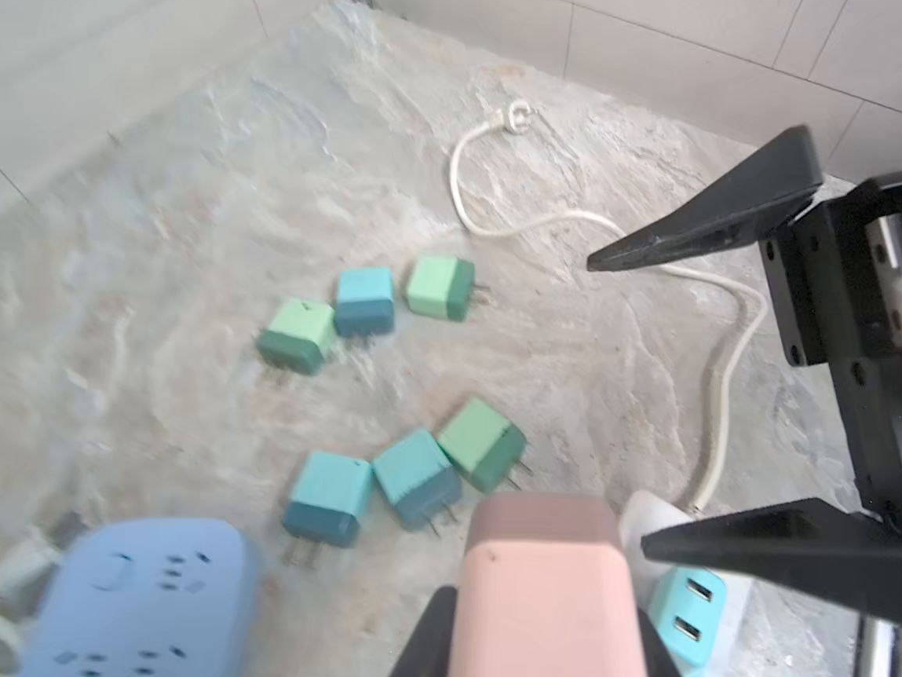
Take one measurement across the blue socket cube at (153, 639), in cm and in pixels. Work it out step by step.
Physical size ≈ 10.7 cm
Opposite edges: (34, 619), (243, 655)
Size in the image = √((243 − 34)² + (655 − 619)²) = 212 px
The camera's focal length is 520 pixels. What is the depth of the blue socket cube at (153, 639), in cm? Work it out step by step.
Depth = focal length × physical size / size in the image = 520 × 10.7 / 212 = 26.2 cm
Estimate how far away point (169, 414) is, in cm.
36.7
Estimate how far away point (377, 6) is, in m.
0.756
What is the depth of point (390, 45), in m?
0.632
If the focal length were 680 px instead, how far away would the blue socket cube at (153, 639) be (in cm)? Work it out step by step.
Depth = focal length × physical size / size in the image = 680 × 10.7 / 212 = 34.3 cm
